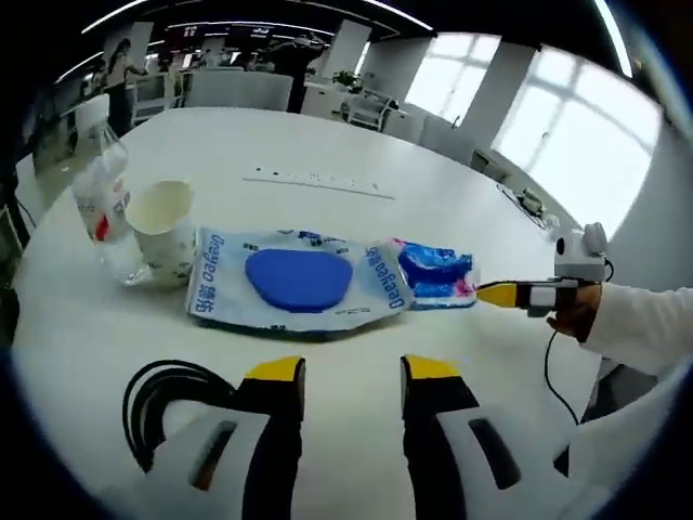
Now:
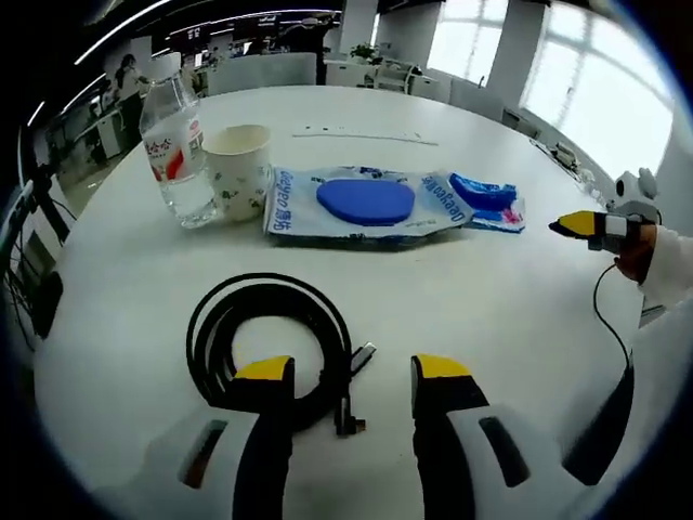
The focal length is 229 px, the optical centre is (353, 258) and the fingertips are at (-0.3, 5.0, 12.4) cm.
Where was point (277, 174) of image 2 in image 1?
[207, 240]
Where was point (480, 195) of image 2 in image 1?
[431, 270]
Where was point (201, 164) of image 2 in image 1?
[128, 227]
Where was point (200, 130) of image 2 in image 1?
[126, 190]
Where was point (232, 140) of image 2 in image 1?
[154, 208]
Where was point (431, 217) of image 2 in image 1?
[366, 303]
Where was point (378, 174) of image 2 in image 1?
[317, 242]
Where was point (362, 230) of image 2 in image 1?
[285, 319]
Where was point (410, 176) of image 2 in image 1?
[353, 245]
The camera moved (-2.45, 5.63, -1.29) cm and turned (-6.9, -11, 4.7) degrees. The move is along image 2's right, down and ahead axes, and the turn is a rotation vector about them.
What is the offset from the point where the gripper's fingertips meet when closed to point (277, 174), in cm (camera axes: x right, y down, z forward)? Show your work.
Match in image 1: (207, 240)
Lens distortion: too large to triangulate
Depth by eye ≈ 22.4 cm
Right of the camera ≈ -8.1 cm
Down from the camera ≈ -8.9 cm
From the fingertips = (right, down, depth) − fingertips = (-8.1, -8.9, 22.4) − (-0.3, 5.0, 12.4) = (-7.8, -13.9, 10.0) cm
Would the fingertips close on that exact spot? no
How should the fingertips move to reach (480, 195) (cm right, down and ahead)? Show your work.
Match in image 1: (431, 270)
Lens distortion: too large to triangulate
Depth by eye ≈ 26.1 cm
Right of the camera ≈ 16.7 cm
Down from the camera ≈ -8.2 cm
From the fingertips = (right, down, depth) − fingertips = (16.7, -8.2, 26.1) − (-0.3, 5.0, 12.4) = (17.0, -13.2, 13.7) cm
Would the fingertips close on that exact spot? no
